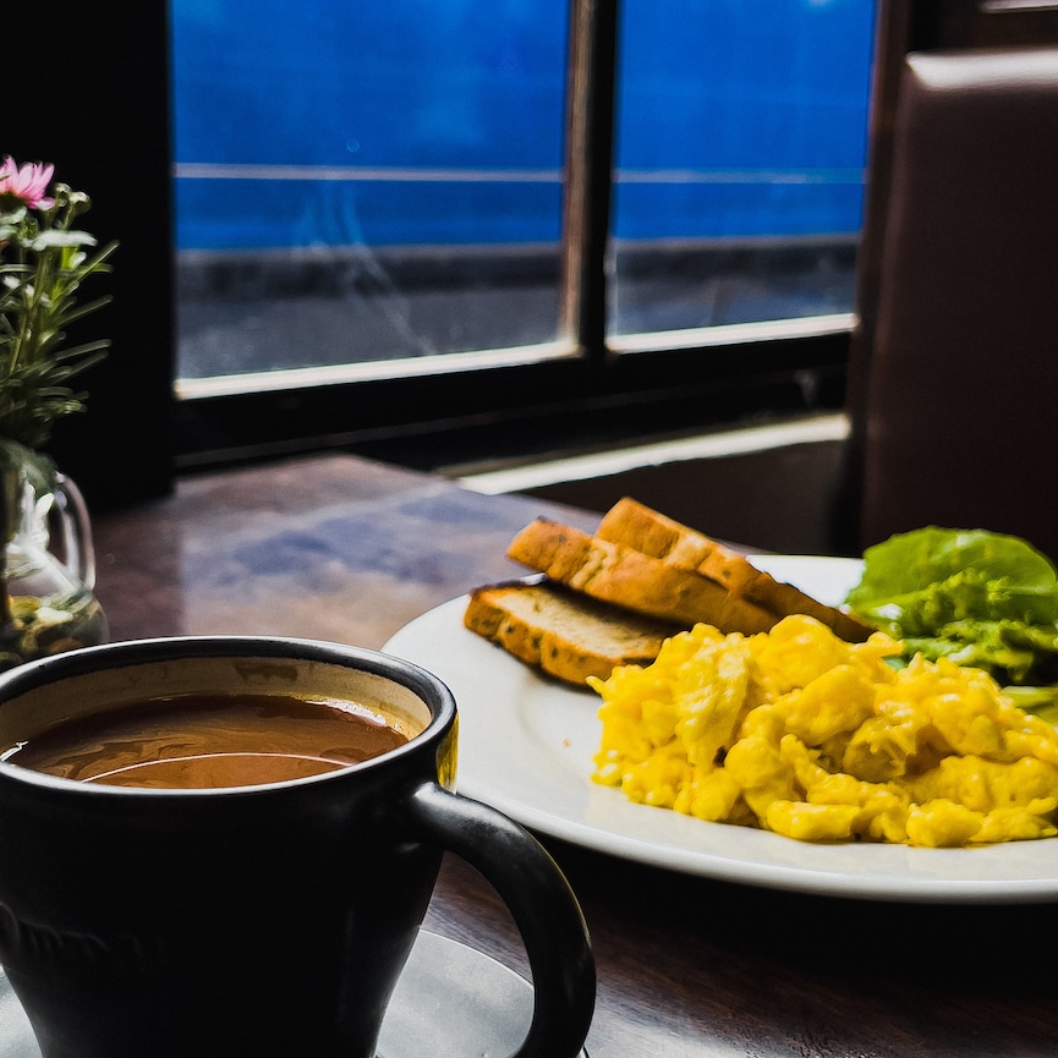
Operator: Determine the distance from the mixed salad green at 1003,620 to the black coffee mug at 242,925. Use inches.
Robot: 16.2
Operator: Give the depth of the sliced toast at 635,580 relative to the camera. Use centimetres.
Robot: 75.7
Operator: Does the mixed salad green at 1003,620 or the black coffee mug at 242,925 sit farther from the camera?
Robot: mixed salad green
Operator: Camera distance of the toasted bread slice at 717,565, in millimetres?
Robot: 757
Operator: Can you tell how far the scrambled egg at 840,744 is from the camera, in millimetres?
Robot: 620
